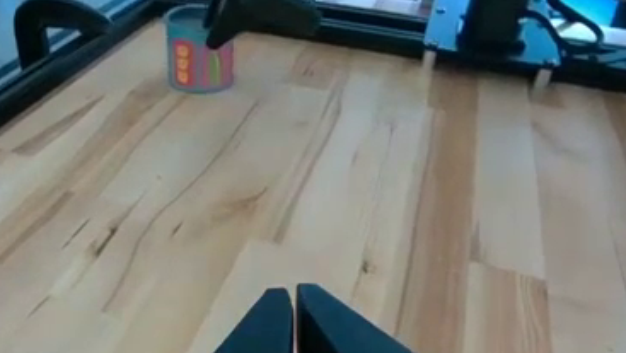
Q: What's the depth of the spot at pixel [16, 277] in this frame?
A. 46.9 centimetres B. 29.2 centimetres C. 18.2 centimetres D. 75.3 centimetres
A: B.
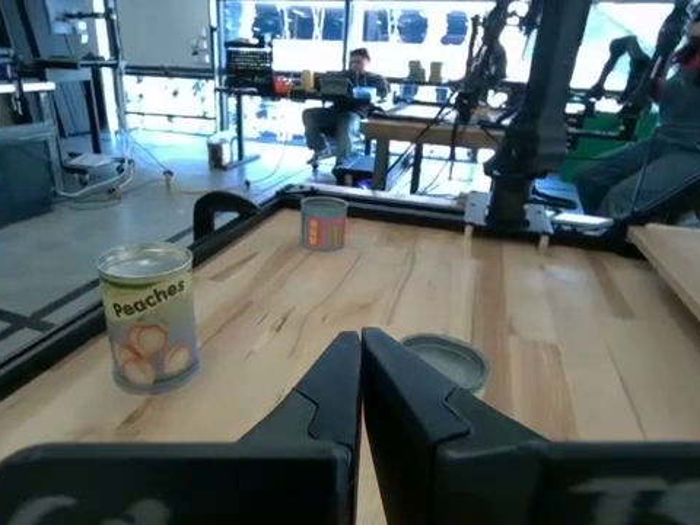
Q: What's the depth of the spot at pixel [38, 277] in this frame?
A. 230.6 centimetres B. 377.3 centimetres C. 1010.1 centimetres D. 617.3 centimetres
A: A.
